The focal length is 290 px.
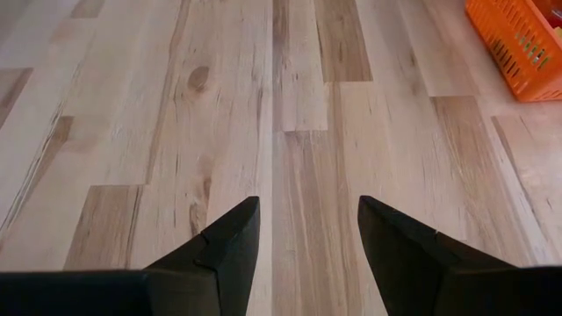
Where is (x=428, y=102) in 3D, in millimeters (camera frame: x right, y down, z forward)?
(118, -46, 236)

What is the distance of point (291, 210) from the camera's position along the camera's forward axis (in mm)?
193

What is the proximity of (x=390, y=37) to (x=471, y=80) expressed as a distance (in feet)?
0.272

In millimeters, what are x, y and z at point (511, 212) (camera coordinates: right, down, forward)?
(152, 37, 190)

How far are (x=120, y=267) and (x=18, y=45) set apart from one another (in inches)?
10.13

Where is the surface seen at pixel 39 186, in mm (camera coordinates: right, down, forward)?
(-179, 21, 204)

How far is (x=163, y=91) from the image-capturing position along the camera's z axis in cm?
24.5

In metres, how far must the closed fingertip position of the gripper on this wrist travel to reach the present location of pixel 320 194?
0.091

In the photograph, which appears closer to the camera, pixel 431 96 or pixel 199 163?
pixel 199 163

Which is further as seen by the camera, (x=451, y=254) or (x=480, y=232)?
(x=480, y=232)

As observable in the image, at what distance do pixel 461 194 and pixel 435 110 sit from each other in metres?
0.073

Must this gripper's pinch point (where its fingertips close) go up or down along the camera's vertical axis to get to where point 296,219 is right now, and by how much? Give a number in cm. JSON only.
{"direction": "down", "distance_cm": 2.2}

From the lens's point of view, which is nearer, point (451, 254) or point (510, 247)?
point (451, 254)

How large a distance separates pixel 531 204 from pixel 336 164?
13.5cm

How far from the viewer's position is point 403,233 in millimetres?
74

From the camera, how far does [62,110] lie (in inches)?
9.31

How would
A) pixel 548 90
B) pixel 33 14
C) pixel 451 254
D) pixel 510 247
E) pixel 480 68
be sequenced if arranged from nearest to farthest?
1. pixel 451 254
2. pixel 510 247
3. pixel 548 90
4. pixel 480 68
5. pixel 33 14

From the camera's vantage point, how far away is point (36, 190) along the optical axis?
20.2cm

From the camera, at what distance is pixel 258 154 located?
0.214m

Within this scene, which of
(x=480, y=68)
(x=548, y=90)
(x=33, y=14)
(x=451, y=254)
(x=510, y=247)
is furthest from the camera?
(x=33, y=14)

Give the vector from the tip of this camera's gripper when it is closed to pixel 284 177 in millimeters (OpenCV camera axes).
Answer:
(-12, -4, 96)

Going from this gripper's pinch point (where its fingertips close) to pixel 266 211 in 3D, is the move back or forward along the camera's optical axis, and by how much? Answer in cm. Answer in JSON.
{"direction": "forward", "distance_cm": 8.4}

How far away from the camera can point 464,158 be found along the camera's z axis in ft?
0.690

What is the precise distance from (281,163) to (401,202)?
8.8 cm

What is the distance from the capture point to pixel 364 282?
0.562ft

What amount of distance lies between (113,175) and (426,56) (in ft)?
0.925

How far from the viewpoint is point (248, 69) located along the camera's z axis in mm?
256
